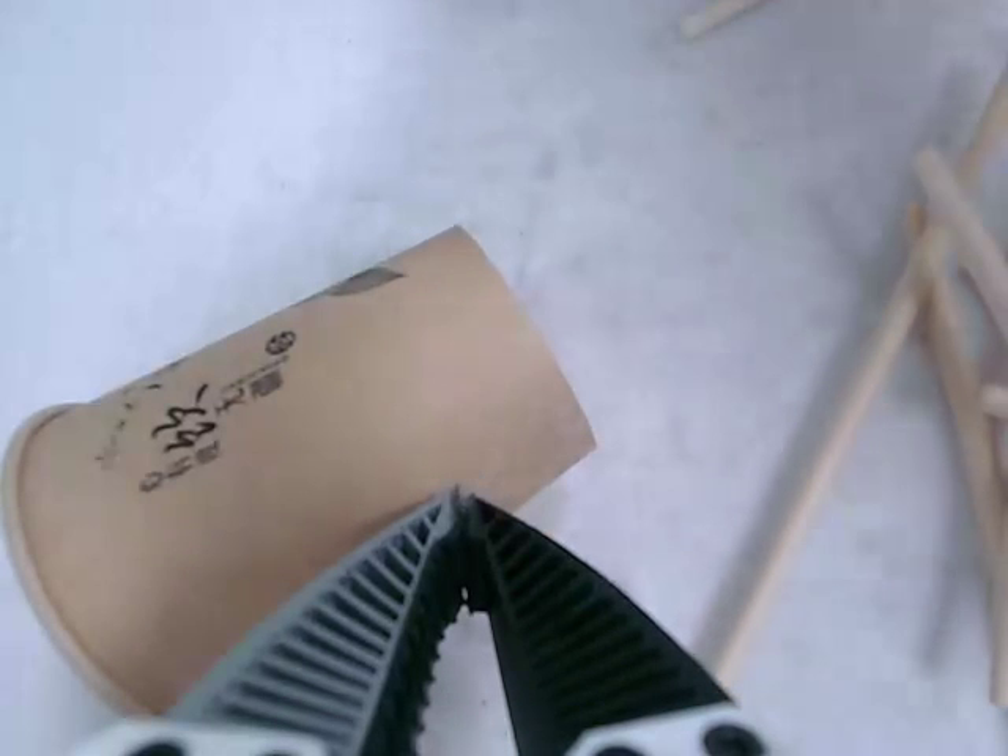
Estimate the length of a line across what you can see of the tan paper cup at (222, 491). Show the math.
Physical size ≈ 8.8 cm
Opposite edges: (34, 601), (524, 317)
Size in the image = √((524 - 34)² + (601 - 317)²) = 566 px
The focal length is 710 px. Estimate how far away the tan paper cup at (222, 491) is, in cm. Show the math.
Depth = focal length × physical size / size in the image = 710 × 8.8 / 566 = 11.0 cm
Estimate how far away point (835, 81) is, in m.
0.16
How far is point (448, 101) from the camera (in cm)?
19.1
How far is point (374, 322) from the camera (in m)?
0.12
